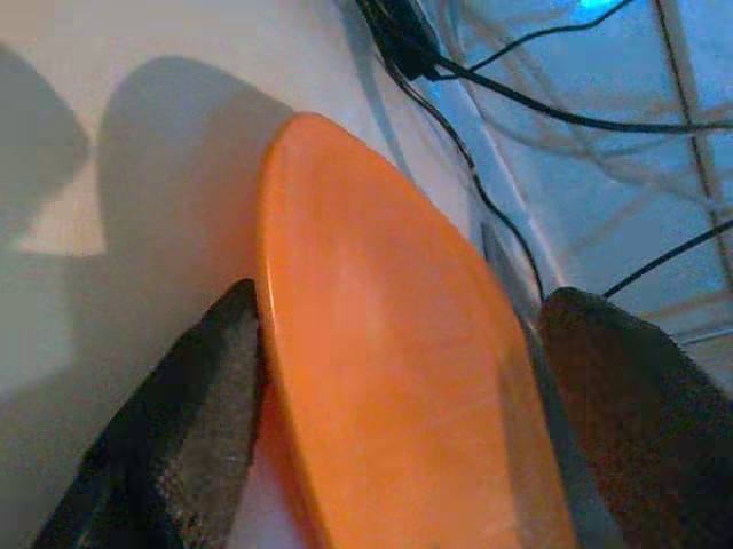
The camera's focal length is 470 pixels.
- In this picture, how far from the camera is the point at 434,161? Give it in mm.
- 343 mm
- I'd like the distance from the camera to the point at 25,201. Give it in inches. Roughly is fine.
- 3 in
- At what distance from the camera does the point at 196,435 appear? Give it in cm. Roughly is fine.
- 6 cm
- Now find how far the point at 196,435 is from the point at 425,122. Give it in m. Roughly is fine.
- 0.33 m
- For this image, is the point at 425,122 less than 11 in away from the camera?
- no
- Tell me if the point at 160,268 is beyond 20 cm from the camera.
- no
